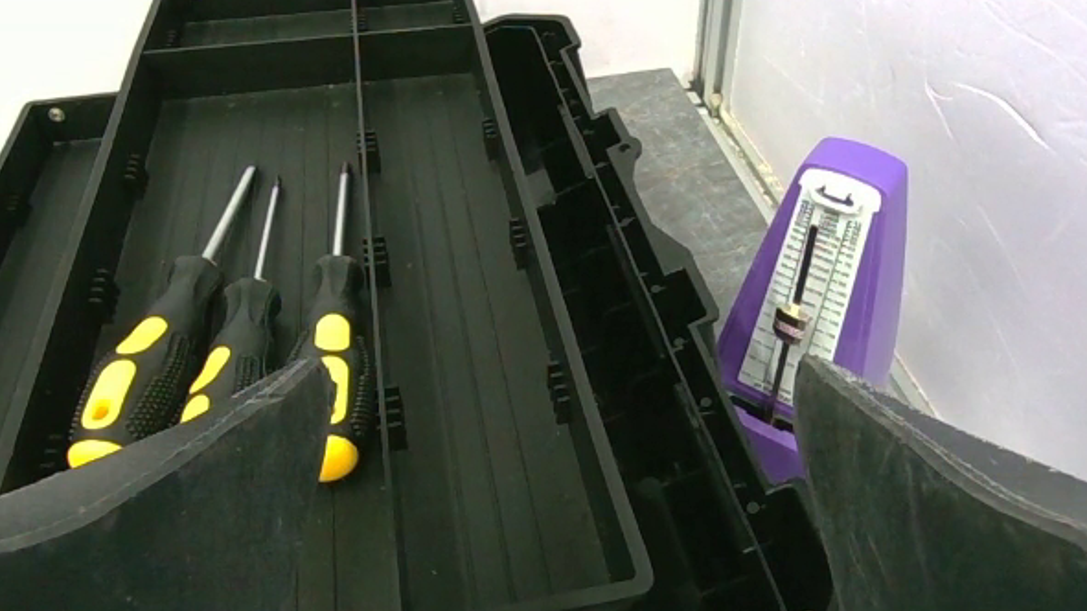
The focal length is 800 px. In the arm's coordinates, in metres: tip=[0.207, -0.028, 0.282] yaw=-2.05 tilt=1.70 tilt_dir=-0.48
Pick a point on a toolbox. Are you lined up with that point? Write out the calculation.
Toolbox: pixel (556, 543)
Going straight down, the gripper lands at: (574, 582)
Error right in the picture ≈ -0.005 m
Error up in the picture ≈ 0.011 m
Picture right, in the arm's axes = (cos(yaw), sin(yaw)) = (cos(-2.05), sin(-2.05)) = (-0.461, -0.887)
Picture up, in the arm's axes = (-sin(yaw), cos(yaw)) = (0.887, -0.461)
Move = error right · picture right + error up · picture up = -0.005 · (-0.461, -0.887) + 0.011 · (0.887, -0.461) = (0.012, -0.001) m
New position = tip + move = (0.207, -0.028) + (0.012, -0.001) = (0.219, -0.029) m
Distance to move = √(0.012² + (-0.001)²) = 0.012 m
Lined up (within 0.02 m)? 0.012 < 0.02, so yes
